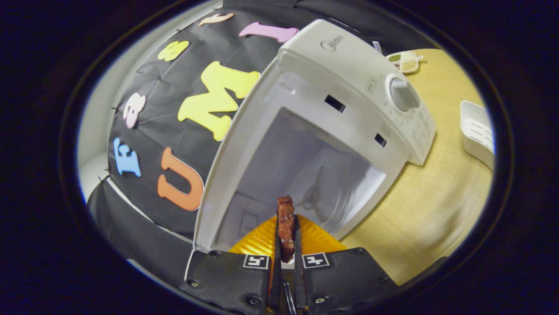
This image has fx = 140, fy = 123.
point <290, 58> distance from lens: 3 in
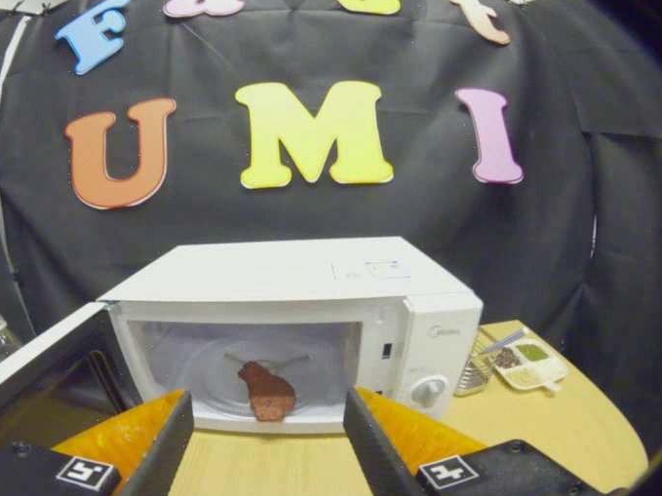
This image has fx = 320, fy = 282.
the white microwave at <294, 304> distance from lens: 12 in
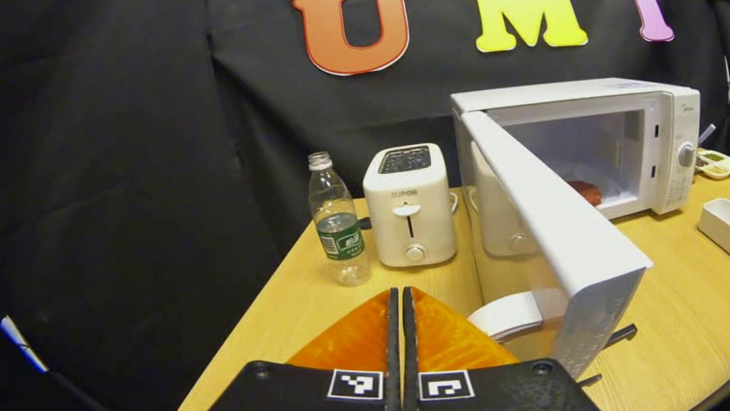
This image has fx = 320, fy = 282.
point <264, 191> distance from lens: 32 in
